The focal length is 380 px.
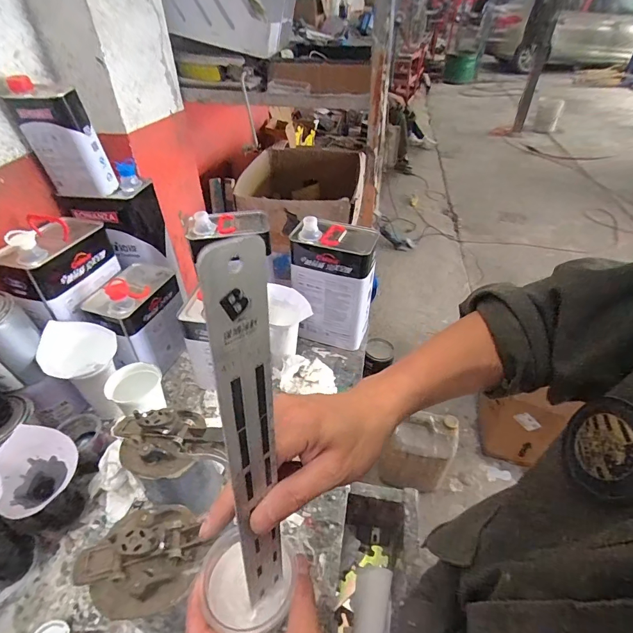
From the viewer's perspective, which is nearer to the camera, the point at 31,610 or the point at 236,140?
the point at 31,610

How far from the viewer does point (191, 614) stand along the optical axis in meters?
0.286

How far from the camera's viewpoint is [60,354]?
635 millimetres

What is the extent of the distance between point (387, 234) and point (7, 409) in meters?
2.437

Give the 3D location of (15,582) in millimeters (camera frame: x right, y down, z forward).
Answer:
(-413, 365, 521)

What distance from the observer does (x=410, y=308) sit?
2257 millimetres

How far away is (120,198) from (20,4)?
34.4cm

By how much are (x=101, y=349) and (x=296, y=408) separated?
1.783 feet

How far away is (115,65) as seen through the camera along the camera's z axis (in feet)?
2.384

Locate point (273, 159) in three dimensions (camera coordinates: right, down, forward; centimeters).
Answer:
(-16.1, -59.6, 143.8)

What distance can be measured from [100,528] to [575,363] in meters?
0.669

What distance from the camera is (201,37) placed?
0.973 metres

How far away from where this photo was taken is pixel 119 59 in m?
0.734

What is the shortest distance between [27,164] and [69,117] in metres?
0.133

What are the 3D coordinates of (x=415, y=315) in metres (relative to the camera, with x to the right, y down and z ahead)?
(0.577, -0.006, 2.211)

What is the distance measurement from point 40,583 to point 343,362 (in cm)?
60.6

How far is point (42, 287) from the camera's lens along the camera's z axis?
25.77 inches

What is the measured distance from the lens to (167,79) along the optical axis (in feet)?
2.939

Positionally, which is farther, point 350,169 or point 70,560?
point 350,169

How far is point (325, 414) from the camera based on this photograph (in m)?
0.258

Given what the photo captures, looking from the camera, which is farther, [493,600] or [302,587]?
[302,587]

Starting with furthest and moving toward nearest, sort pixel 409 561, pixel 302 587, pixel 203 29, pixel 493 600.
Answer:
pixel 203 29 → pixel 409 561 → pixel 302 587 → pixel 493 600

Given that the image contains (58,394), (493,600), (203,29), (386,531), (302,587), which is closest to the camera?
(493,600)
